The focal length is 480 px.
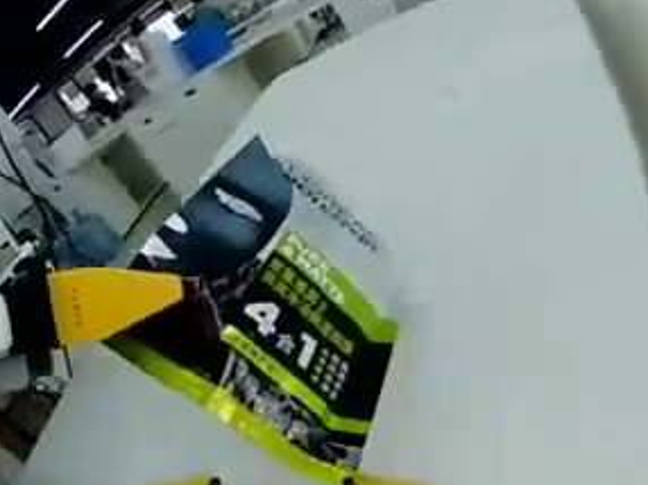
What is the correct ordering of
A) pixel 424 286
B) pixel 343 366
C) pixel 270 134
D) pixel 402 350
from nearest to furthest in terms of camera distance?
pixel 343 366
pixel 402 350
pixel 424 286
pixel 270 134

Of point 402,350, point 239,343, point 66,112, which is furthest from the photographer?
point 66,112

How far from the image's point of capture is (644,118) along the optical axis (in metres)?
0.29

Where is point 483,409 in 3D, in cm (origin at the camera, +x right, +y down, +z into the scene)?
(7.6, 7.7, 20.5)

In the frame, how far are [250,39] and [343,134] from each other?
7.143 ft

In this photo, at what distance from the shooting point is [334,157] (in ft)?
1.75

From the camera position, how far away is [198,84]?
2.55 meters

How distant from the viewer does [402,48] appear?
0.74 m

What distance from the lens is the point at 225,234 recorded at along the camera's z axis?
0.19 metres

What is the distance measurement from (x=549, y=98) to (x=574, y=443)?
1.041 feet

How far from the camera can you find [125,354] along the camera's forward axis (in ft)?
0.52

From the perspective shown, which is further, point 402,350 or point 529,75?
point 529,75

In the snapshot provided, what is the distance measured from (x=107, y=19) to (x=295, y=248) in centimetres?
599.3

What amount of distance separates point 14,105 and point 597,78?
610.9 cm

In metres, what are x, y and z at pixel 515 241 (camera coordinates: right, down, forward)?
(0.119, -0.002, 0.280)

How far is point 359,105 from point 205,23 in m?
2.37

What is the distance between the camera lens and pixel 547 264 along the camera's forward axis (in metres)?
0.25

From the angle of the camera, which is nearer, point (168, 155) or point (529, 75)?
point (529, 75)

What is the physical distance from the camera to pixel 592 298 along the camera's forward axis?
0.708ft

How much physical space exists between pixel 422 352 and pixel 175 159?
114.39 inches

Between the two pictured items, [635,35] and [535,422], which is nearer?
[535,422]

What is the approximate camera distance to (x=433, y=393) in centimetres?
22.9

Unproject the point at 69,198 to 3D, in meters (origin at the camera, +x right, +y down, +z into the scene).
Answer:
(-1.915, -0.355, 3.238)
